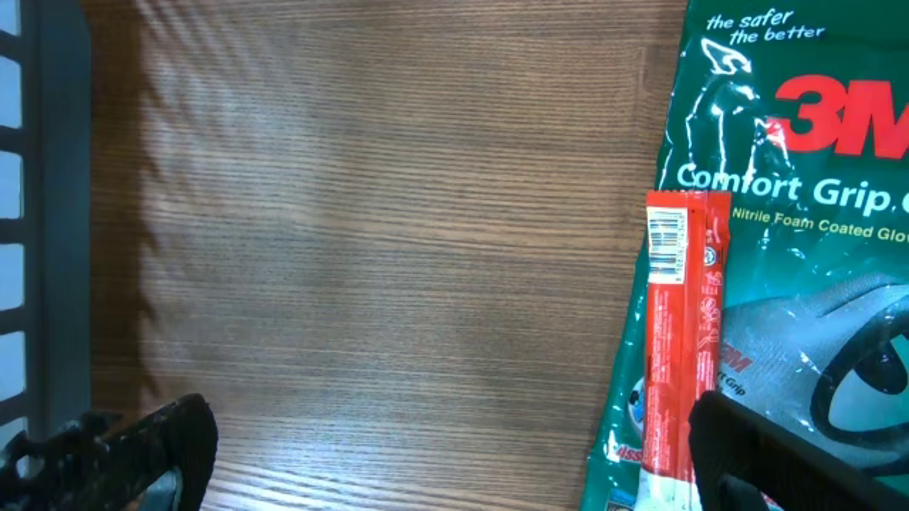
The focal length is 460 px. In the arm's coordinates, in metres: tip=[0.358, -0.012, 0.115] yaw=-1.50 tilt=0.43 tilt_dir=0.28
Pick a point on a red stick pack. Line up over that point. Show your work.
Red stick pack: at (686, 213)
Going straight down, the gripper lands at: (478, 319)
Error right in the picture ≈ 0.087 m
Error up in the picture ≈ 0.050 m
Picture right, in the arm's axes = (cos(yaw), sin(yaw)) = (cos(-1.50), sin(-1.50)) = (0.071, -0.997)
Picture up, in the arm's axes = (-sin(yaw), cos(yaw)) = (0.997, 0.071)
Move = error right × picture right + error up × picture up = 0.087 × (0.071, -0.997) + 0.050 × (0.997, 0.071) = (0.056, -0.083) m
Target = tip + move = (0.358, -0.012) + (0.056, -0.083) = (0.414, -0.095) m
Length of the move = √(0.056² + (-0.083)²) = 0.100 m
Lined up to begin with (within 0.02 m)? 0.100 ≥ 0.02, so no
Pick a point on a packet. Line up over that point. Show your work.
Packet: at (787, 122)
Going straight down, the gripper lands at: (478, 319)
Error right in the picture ≈ 0.122 m
Error up in the picture ≈ 0.086 m
Picture right, in the arm's axes = (cos(yaw), sin(yaw)) = (cos(-1.50), sin(-1.50)) = (0.071, -0.997)
Picture up, in the arm's axes = (-sin(yaw), cos(yaw)) = (0.997, 0.071)
Move = error right × picture right + error up × picture up = 0.122 × (0.071, -0.997) + 0.086 × (0.997, 0.071) = (0.094, -0.116) m
Target = tip + move = (0.358, -0.012) + (0.094, -0.116) = (0.452, -0.128) m
Length of the move = √(0.094² + (-0.116)²) = 0.149 m
Lined up to begin with (within 0.02 m)? 0.149 ≥ 0.02, so no
